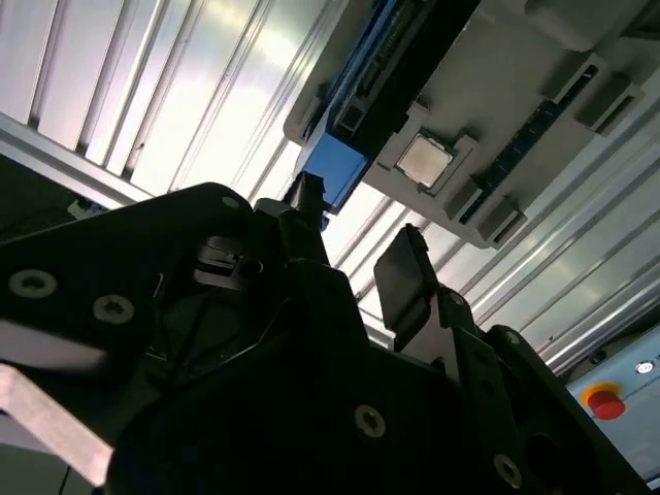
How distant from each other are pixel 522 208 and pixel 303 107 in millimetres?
200

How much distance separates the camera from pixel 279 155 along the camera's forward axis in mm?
337

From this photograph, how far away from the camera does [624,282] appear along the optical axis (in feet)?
1.27

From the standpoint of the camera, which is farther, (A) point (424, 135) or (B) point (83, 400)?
(A) point (424, 135)

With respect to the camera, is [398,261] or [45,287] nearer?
[45,287]

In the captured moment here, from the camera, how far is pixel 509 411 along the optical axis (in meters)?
0.08

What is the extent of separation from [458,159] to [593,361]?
26.6 centimetres

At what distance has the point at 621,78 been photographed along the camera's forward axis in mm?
279

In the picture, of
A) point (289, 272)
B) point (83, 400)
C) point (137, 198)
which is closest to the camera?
point (83, 400)

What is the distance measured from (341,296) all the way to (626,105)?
296 millimetres

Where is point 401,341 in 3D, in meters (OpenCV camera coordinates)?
(0.022, 0.029, 0.123)

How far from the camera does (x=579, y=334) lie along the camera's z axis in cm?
42.1

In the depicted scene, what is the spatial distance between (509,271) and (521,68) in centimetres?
18.3

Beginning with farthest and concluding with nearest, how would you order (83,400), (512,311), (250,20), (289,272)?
(512,311) > (250,20) > (289,272) > (83,400)

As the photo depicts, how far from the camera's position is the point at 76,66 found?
1.010 feet

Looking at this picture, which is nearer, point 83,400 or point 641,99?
point 83,400

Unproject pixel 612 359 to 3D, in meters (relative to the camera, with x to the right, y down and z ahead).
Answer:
(0.274, 0.110, 0.390)

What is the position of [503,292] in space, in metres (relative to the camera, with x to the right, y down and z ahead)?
(0.171, 0.046, 0.398)

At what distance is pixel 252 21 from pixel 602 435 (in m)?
0.30

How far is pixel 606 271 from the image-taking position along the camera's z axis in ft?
1.25

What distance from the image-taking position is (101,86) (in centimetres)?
31.5

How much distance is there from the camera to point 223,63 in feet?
0.99

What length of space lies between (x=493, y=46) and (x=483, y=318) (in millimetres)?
256
